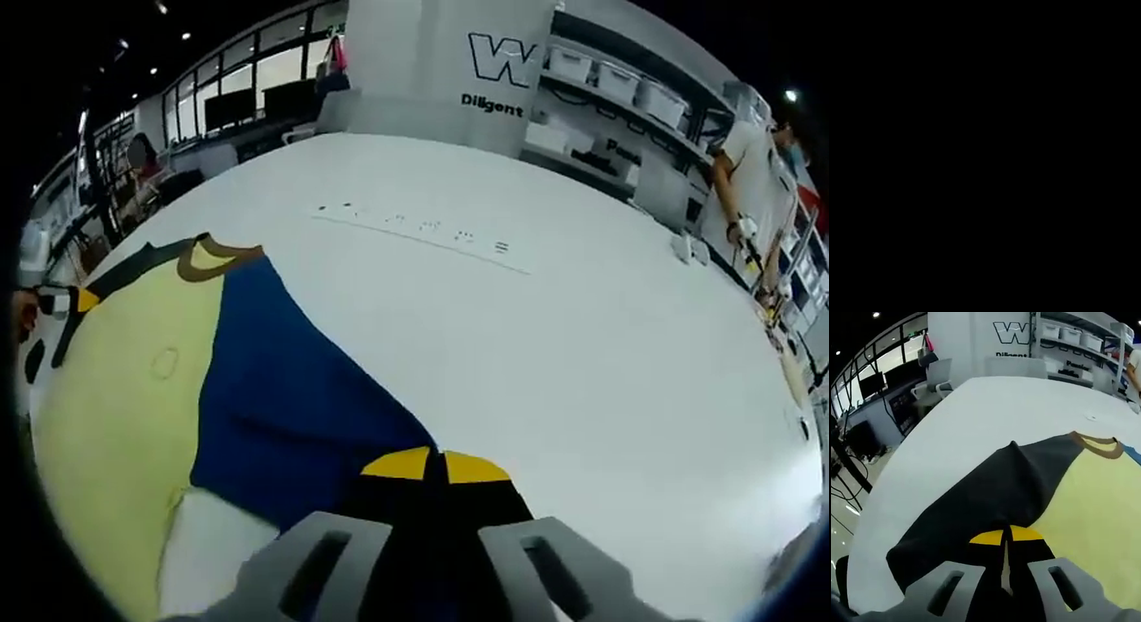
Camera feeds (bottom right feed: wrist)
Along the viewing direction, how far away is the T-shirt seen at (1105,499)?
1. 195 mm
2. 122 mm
2
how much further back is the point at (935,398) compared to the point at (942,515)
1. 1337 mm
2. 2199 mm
1
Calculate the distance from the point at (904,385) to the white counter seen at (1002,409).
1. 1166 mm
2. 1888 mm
2
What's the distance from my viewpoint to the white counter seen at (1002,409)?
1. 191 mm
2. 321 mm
2
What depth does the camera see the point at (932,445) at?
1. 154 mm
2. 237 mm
2
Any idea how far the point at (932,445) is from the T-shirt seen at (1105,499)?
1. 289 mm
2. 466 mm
1
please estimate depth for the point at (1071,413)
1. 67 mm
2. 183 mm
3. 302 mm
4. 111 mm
3
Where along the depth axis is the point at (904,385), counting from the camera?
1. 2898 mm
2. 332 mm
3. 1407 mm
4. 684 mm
3
